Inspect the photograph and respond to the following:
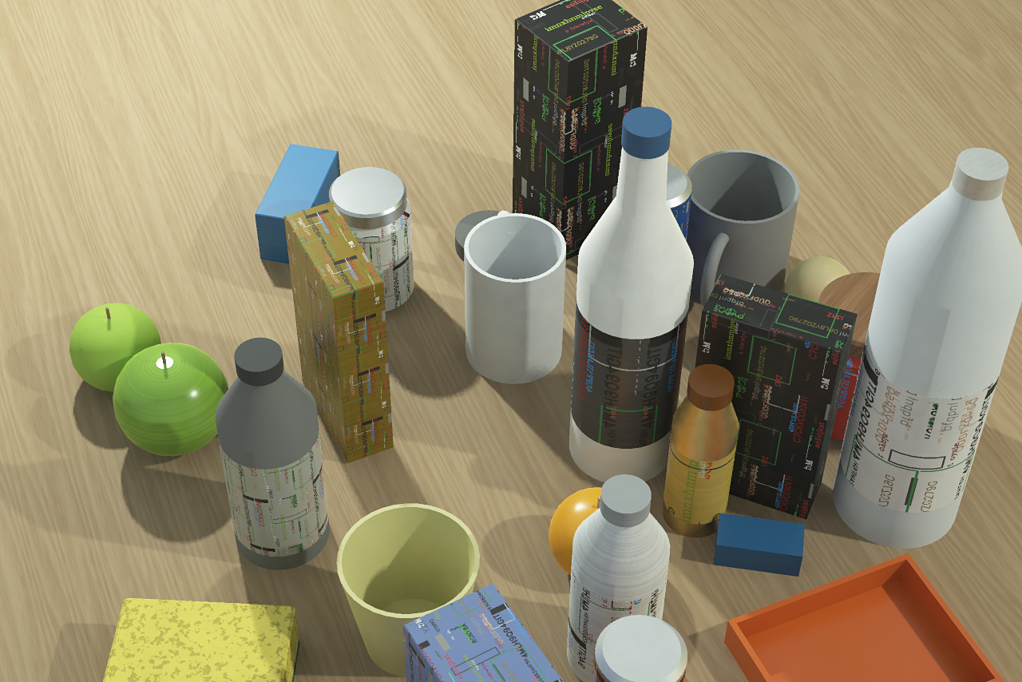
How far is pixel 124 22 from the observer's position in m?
1.64

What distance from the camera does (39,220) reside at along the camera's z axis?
1.44 meters

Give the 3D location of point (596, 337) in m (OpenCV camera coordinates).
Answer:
(0.057, -0.002, 1.154)

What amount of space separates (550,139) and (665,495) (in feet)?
0.99

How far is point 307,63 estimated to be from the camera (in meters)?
1.60

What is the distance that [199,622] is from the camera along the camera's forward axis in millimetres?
1113

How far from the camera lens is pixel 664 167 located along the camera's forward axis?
107.6 centimetres

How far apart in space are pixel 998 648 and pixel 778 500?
0.18 metres

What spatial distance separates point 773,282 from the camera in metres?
1.37

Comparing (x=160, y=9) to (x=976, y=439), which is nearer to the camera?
(x=976, y=439)

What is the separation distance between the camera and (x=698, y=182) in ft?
4.51

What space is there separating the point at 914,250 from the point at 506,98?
590 mm

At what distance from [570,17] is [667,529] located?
0.39 metres

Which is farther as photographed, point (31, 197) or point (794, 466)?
point (31, 197)

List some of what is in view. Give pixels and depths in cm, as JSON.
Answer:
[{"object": "block", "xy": [759, 545], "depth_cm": 118.4}]

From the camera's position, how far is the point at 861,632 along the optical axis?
3.799ft

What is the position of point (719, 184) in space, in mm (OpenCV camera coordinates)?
(167, -126, 1390)
